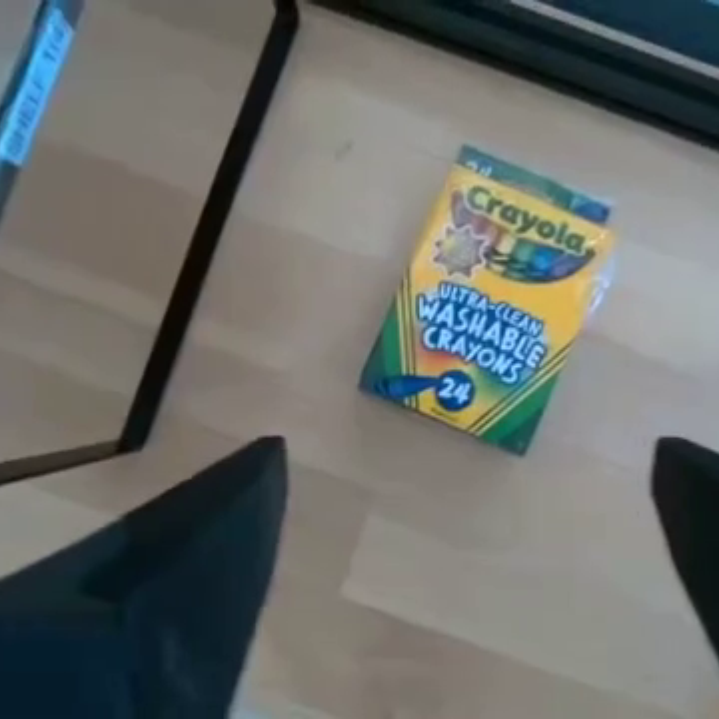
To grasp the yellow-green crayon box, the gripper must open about 72 mm.
